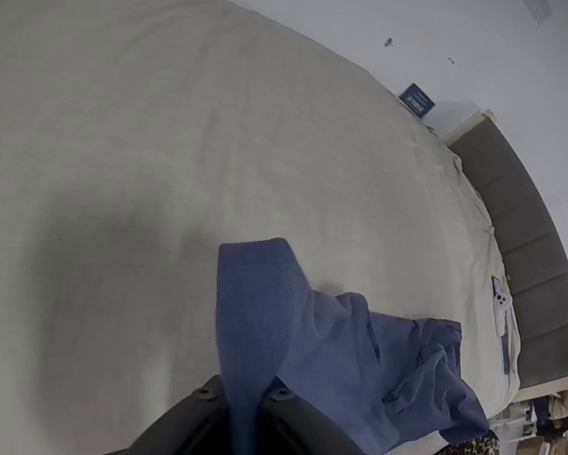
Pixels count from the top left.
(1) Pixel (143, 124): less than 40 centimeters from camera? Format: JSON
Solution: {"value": true}
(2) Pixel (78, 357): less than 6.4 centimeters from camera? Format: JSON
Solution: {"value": false}
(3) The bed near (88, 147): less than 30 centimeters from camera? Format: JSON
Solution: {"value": true}
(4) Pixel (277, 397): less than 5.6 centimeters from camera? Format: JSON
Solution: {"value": false}
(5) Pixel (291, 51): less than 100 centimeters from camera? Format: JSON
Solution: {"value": true}
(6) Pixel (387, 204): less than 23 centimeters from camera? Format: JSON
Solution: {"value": false}
